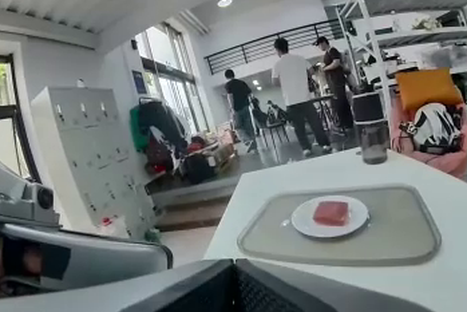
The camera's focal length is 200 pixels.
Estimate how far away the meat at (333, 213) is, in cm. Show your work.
Real size ≈ 6.7 cm
Endpoints: (313, 213), (348, 213)
Apparent size = 348 - 313 = 35 px
Depth = focal length × real size / apparent size = 200 × 6.7 / 35 = 38.3 cm
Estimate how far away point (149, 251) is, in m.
0.107
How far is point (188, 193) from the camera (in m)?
2.816
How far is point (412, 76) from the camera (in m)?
1.309
